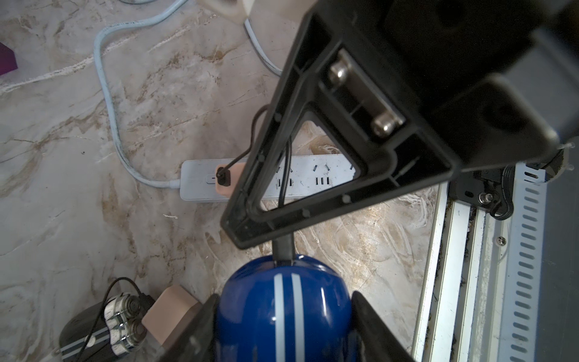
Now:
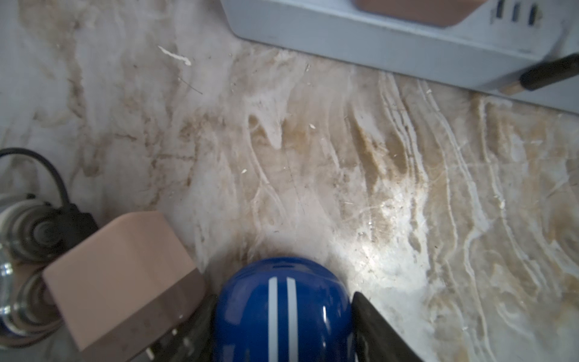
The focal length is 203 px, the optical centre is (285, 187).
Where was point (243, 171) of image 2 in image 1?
[206, 257]
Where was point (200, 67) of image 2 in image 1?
[181, 218]
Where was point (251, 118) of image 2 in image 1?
[206, 233]
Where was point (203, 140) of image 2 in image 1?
[187, 248]
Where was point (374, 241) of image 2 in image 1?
hidden
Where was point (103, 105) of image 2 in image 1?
[143, 245]
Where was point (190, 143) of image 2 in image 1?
[182, 251]
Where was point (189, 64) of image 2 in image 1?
[177, 218]
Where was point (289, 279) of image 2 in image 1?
moved
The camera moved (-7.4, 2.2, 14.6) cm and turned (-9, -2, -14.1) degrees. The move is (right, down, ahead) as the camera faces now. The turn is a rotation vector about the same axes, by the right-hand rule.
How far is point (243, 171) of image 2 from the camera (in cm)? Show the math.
Match in image 1: (206, 257)
Lens distortion: small
Corrected for the turn = (206, 257) rotated by (9, 2, 14.1) degrees = (206, 203)
Disparity in x = 206 - 243 = -37 px
Pixels from centre = 206 - 285 = -79 px
Depth = (focal length * move right - pixels from centre * move ahead) / disparity = (203 * (-7.4) - (-79) * 14.6) / (-37) = (-1502.2 - (-1153.4)) / (-37) = -348.8 / (-37) = 9.4 cm
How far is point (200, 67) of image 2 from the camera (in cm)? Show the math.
Match in image 1: (181, 218)
Lens distortion: small, but non-square pixels can throw off triangulation
Depth by eye: about 10.1 cm
